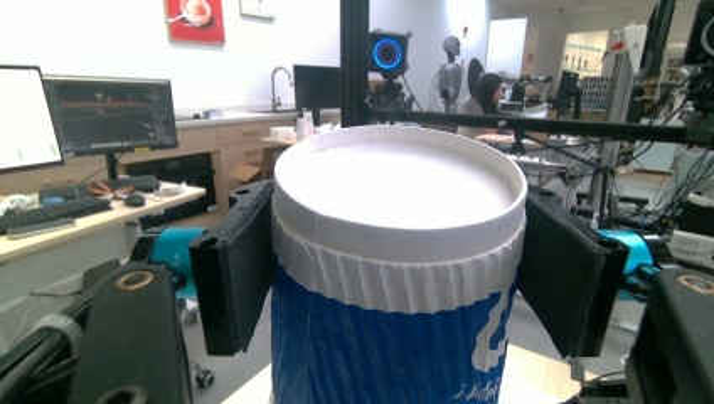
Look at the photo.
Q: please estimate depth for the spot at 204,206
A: 2.769 meters
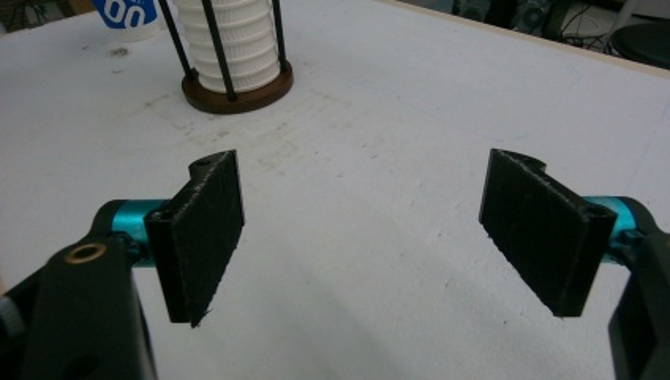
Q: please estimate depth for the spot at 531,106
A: 0.297 meters
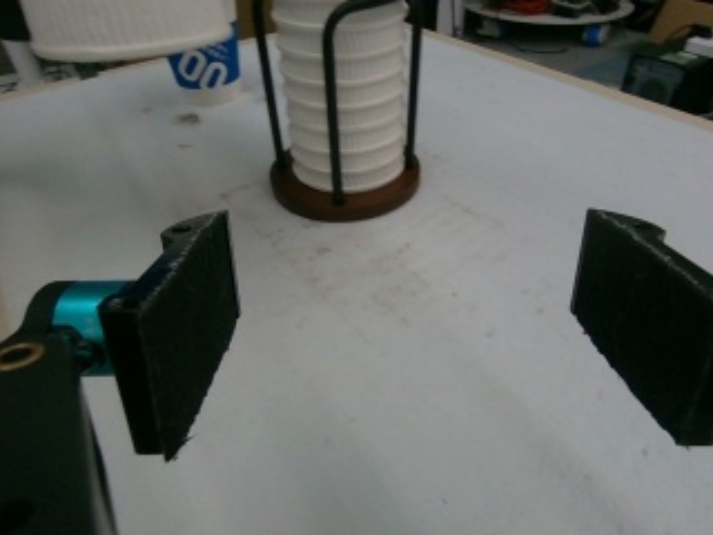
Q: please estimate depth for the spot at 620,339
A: 0.096 meters
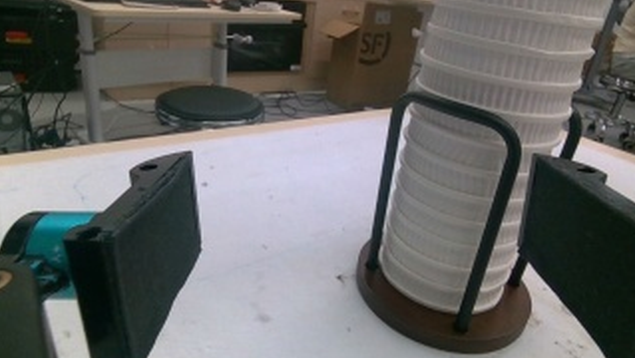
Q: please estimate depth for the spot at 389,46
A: 2.699 meters
